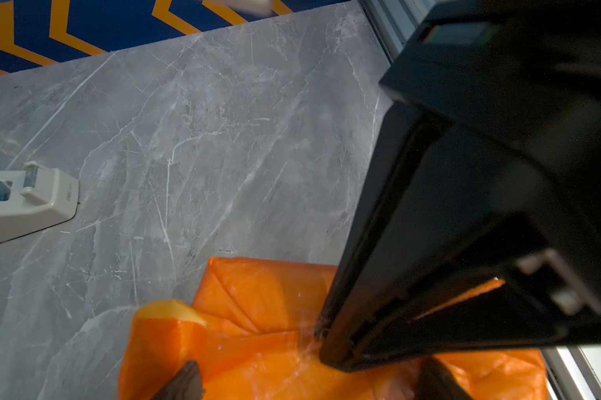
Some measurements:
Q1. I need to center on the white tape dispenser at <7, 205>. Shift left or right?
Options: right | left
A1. left

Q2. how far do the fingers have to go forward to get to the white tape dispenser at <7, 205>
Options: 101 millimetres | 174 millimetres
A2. 174 millimetres

